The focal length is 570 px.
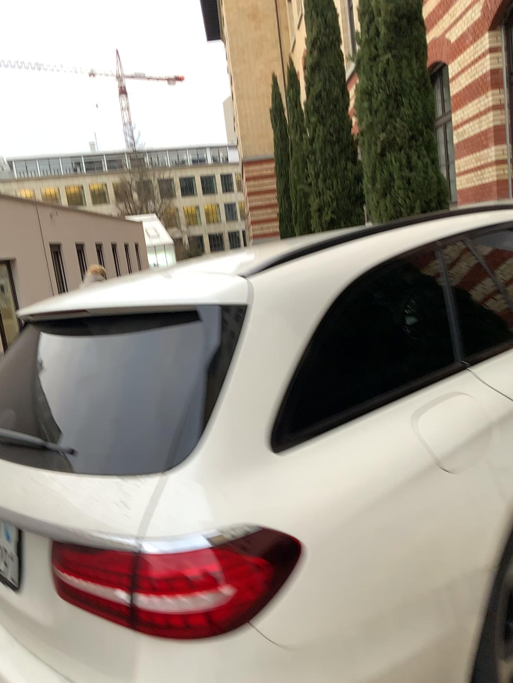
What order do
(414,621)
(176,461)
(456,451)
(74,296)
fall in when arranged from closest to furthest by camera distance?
1. (176,461)
2. (414,621)
3. (456,451)
4. (74,296)

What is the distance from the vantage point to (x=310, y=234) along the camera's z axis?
5.86ft

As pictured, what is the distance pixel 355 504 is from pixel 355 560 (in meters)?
0.10

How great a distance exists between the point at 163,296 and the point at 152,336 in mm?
101

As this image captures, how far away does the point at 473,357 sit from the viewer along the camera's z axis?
159 centimetres

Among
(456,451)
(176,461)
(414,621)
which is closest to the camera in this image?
(176,461)

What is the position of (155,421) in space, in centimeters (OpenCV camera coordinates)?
(-20, 18, 115)

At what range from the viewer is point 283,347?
126 centimetres

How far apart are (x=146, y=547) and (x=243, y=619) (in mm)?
206

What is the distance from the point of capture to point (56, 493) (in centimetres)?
117

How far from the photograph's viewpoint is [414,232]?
1.71m

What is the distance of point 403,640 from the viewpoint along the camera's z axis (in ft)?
3.71

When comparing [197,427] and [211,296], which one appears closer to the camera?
[197,427]

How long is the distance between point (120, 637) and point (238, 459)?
0.38 metres

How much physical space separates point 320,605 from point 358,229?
105cm

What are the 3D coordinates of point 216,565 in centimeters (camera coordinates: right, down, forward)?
(-7, 40, 98)

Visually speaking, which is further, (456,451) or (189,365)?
(456,451)

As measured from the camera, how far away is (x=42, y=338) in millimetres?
1668

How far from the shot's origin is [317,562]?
1040 mm

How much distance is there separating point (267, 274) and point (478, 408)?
0.64 m

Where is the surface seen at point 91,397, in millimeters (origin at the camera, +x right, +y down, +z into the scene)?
(-369, 143, 1274)

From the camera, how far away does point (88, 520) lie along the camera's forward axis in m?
1.08

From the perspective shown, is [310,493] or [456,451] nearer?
[310,493]
